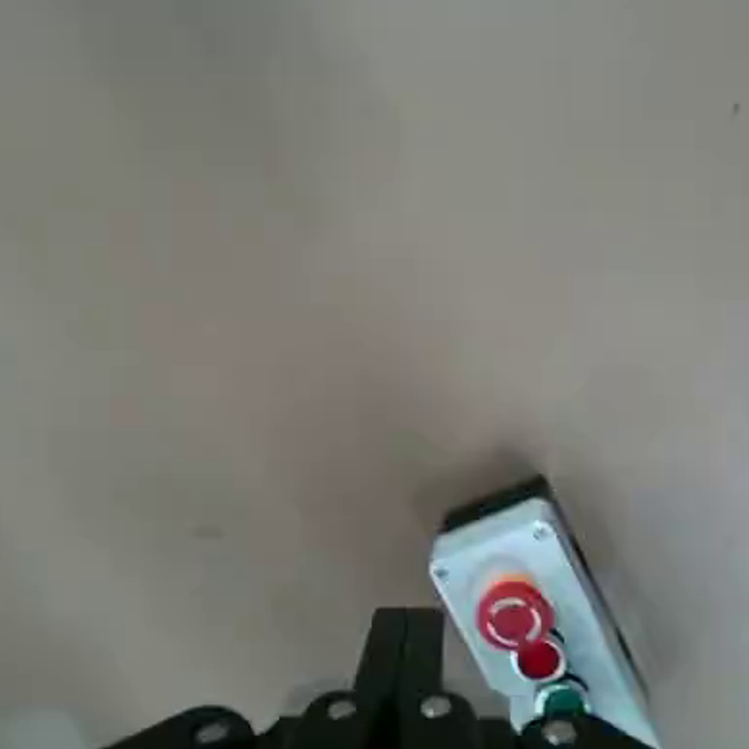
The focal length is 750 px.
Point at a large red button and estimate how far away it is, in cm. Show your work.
Position in the image: (515, 617)
Edges: (487, 590), (537, 641)
Size in pixels = √((537 - 487)² + (641 - 590)²) = 71 px
Physical size ≈ 3.8 cm
Depth = focal length · physical size / size in pixels = 750 · 3.8 / 71 = 40.1 cm
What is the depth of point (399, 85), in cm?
39.4
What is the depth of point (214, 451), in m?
0.463
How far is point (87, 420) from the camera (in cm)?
46.5
